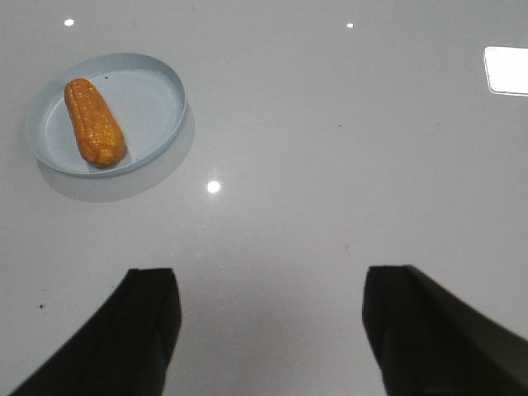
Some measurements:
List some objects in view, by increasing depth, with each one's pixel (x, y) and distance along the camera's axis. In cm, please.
- orange sausage-shaped toy: [100, 139]; 42.0 cm
- light blue plate: [144, 95]; 50.4 cm

